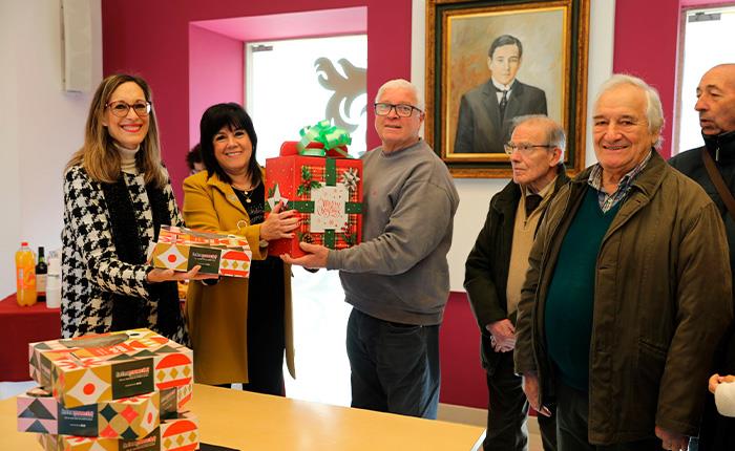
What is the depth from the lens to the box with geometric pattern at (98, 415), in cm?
112.4
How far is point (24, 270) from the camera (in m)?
3.309
